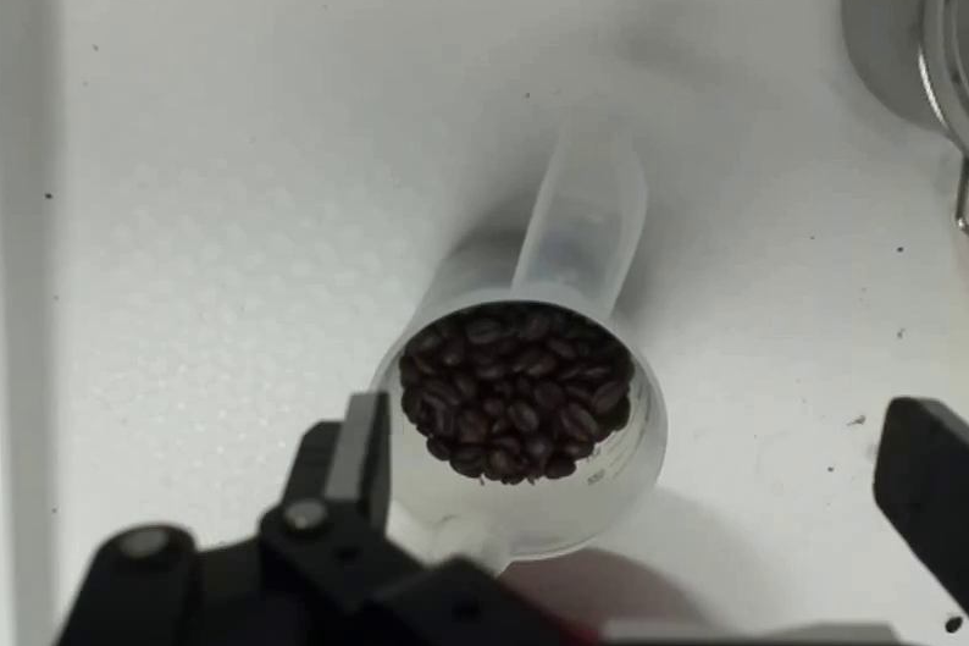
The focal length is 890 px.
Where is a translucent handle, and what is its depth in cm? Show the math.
Position in the image: (588, 213)
Edge pixels: (537, 197), (641, 229)
Size in pixels = sqrt((641 - 537)^2 + (229 - 197)^2) = 109 px
Actual size: about 3.8 cm
Depth = focal length * actual size / size in pixels = 890 * 3.8 / 109 = 31.0 cm
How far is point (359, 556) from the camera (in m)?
0.107
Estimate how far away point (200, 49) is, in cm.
29.8
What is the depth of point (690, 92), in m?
0.291
